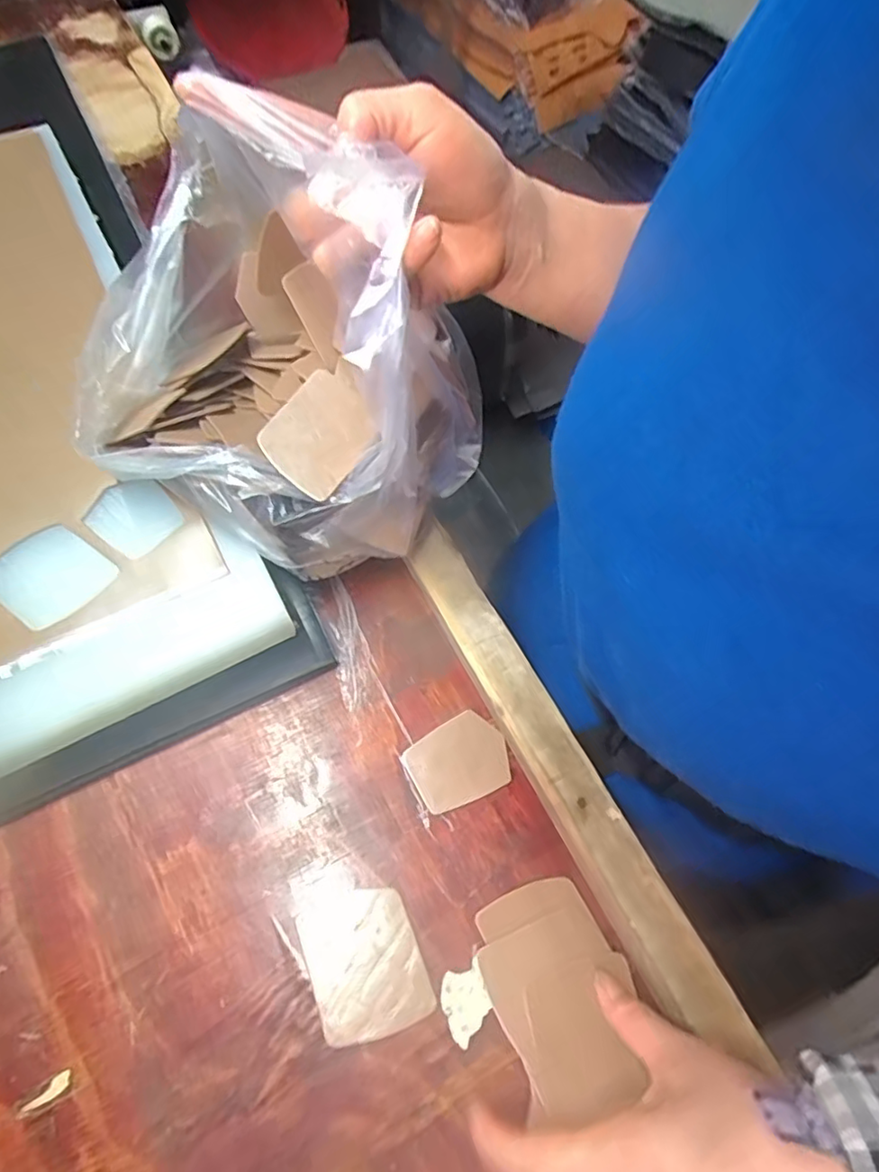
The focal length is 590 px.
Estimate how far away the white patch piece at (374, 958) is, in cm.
31.5
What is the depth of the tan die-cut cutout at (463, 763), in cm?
36.3
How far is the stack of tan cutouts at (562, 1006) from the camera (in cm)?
30.2
